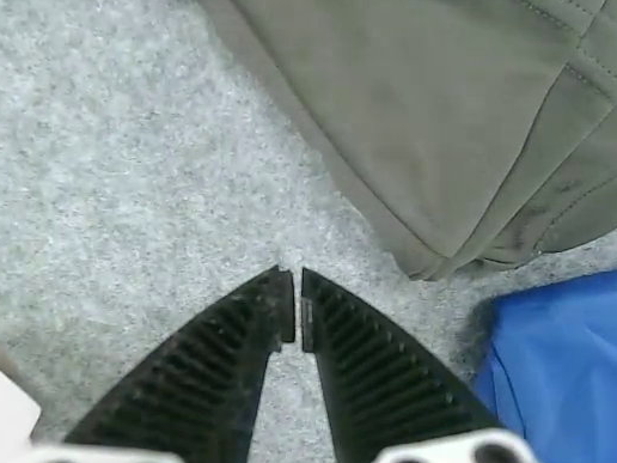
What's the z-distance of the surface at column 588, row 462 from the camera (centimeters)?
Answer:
About 24.6 centimeters
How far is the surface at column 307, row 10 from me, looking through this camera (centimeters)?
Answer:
About 17.8 centimeters
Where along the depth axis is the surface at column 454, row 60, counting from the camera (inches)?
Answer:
About 7.4 inches
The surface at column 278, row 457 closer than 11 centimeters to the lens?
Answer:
No
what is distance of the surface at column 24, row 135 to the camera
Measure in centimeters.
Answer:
About 18.8 centimeters
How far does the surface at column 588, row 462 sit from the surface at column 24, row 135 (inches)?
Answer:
About 10.6 inches
